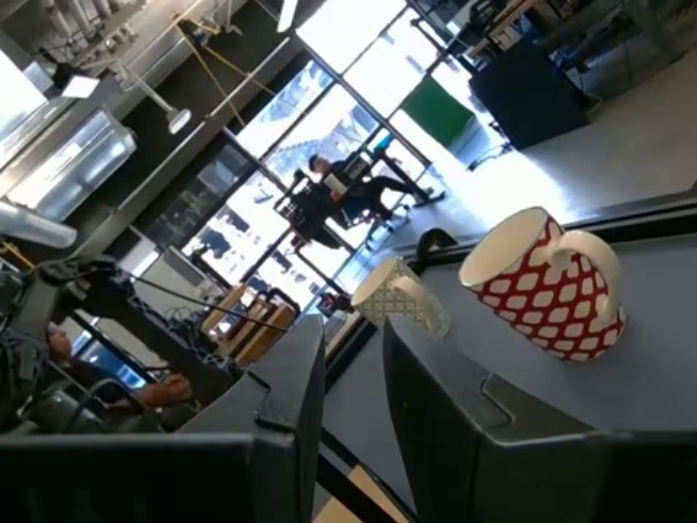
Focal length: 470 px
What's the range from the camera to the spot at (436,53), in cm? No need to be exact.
370 cm, roughly.

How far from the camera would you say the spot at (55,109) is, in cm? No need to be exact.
The depth is 311 cm.

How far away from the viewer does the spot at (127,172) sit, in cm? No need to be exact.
Depth: 389 cm.

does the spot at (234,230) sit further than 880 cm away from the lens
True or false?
false

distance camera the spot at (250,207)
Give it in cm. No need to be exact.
About 396 cm.

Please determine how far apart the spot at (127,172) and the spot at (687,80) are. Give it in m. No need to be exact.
My estimate is 3.85 m.

